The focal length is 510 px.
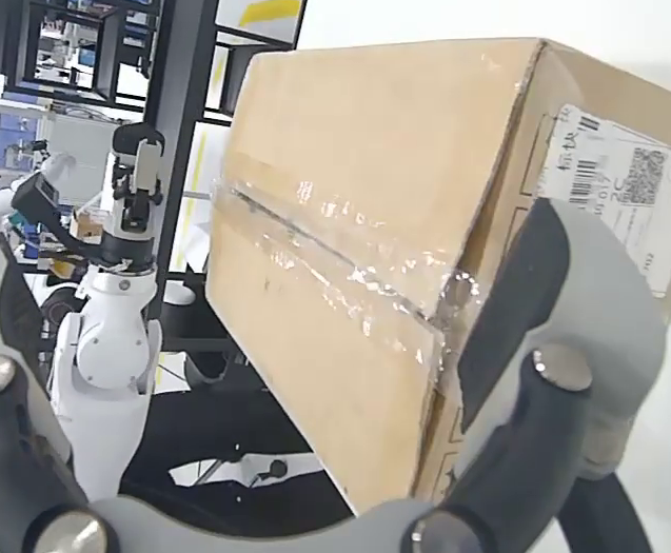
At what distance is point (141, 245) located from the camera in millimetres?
517

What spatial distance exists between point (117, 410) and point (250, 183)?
30.8 centimetres

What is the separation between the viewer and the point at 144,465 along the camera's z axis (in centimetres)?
96.0

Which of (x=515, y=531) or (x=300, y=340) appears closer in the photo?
(x=515, y=531)

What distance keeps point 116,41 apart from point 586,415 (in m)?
1.845

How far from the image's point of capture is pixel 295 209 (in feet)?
1.148

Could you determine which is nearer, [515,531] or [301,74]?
[515,531]

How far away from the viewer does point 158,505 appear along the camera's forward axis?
36.56 inches

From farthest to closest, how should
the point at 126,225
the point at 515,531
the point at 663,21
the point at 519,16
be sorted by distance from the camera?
the point at 126,225 → the point at 519,16 → the point at 663,21 → the point at 515,531

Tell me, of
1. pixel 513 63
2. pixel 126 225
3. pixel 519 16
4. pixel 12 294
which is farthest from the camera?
pixel 126 225

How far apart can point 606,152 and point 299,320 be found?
8.01 inches

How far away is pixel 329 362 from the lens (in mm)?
314

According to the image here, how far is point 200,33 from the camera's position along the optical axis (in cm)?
77.4

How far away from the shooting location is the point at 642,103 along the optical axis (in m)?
0.229

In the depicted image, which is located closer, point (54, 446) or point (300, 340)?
point (54, 446)

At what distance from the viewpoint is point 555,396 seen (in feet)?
0.251

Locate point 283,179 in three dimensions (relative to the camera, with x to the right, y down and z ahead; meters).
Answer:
(-0.037, -0.065, 0.364)

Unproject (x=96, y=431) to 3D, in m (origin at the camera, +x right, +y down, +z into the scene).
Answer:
(-0.252, 0.167, 0.554)

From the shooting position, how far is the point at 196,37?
0.808 meters

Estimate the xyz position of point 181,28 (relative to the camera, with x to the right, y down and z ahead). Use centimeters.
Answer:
(-30.4, -47.4, 92.1)

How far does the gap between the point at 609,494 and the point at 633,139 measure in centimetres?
20.1

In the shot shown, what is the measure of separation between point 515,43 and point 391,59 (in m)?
0.083
